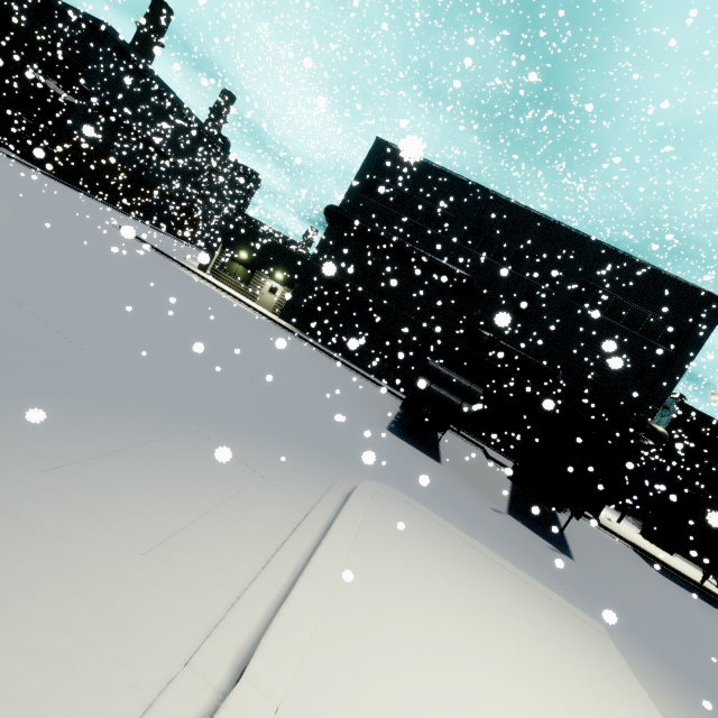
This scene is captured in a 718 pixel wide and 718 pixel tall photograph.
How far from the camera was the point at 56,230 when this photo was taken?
14.9 m

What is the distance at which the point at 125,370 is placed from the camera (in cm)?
669

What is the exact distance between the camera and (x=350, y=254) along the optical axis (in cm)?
2636

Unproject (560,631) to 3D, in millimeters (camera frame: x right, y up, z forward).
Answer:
(3276, -4426, 5840)

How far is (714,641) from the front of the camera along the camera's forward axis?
36.1 feet

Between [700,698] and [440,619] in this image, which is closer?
[440,619]

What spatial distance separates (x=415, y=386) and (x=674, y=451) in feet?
103

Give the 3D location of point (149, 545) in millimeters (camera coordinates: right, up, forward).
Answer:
(-2069, -1848, 3551)

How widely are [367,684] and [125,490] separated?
3139 millimetres

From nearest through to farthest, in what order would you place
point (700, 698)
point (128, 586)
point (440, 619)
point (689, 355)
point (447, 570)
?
point (128, 586) < point (440, 619) < point (447, 570) < point (700, 698) < point (689, 355)

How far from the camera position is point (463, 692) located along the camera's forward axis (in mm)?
3592

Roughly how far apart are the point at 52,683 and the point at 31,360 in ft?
15.6

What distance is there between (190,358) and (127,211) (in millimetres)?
49692

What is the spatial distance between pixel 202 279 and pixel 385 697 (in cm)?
2648

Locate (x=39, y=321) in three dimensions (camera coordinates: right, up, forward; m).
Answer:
(-5.94, 0.70, 6.68)

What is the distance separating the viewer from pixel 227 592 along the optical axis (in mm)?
3529

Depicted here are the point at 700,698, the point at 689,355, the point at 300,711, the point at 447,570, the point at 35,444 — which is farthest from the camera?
the point at 689,355

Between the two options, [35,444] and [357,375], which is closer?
[35,444]

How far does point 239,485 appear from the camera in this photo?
5.27 metres

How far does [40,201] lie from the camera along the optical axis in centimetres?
1964

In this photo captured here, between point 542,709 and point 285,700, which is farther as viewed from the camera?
point 542,709

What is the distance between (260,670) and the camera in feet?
8.89

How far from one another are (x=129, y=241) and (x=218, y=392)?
21565mm
